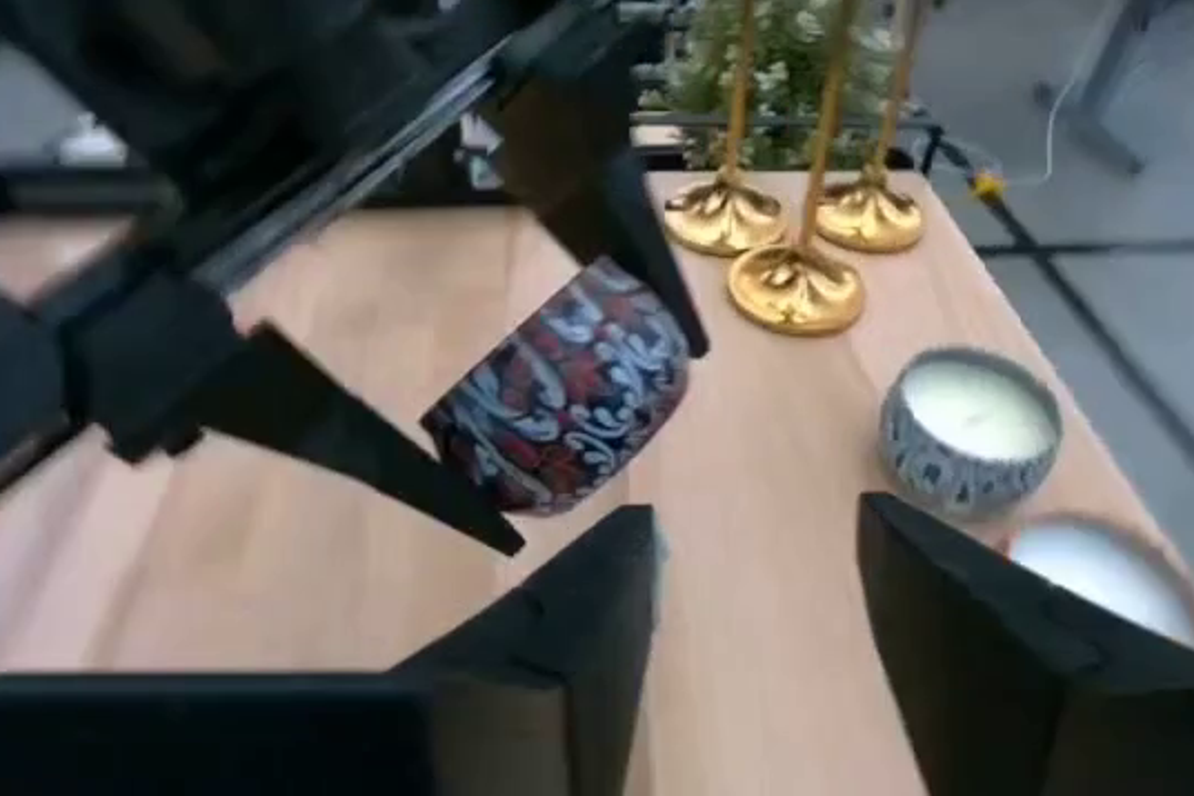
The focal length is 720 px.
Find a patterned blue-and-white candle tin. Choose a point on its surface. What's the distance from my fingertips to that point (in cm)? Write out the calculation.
Where the fingertips would meet: at (756, 523), depth ≈ 10.9 cm
Patterned blue-and-white candle tin: at (972, 421), depth ≈ 25.4 cm
Forward = object depth - fingertip depth = 25.4 - 10.9 = 14.5 cm
Right of the fingertips ≈ 9.1 cm
Down from the fingertips ≈ -1.1 cm
Total distance = sqrt(forward^2 + right^2 + down^2) = sqrt(14.5^2 + 9.1^2 + (-1.1)^2) = 17.2 cm
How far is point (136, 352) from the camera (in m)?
0.109
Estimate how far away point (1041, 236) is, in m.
2.268
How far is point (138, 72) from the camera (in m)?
0.110
